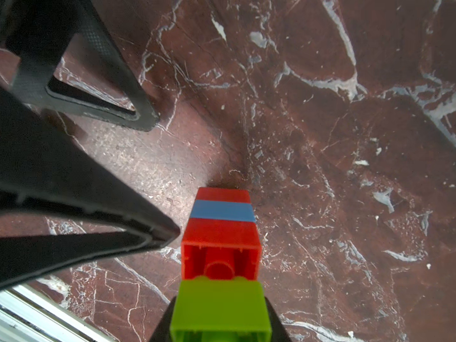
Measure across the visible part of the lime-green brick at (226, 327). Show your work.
Physical span: about 3.2 cm
Opposite edges: (170, 327), (270, 327)
Span in pixels = 270 - 170 = 100 px
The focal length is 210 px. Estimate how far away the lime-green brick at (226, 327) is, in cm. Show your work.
Depth = focal length * physical span / span in pixels = 210 * 3.2 / 100 = 6.7 cm
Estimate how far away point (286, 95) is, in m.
0.157
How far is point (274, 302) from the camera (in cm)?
22.1
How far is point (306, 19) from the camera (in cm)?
14.2
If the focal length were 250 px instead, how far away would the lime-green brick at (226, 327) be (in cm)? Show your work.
Depth = focal length * physical span / span in pixels = 250 * 3.2 / 100 = 8.0 cm
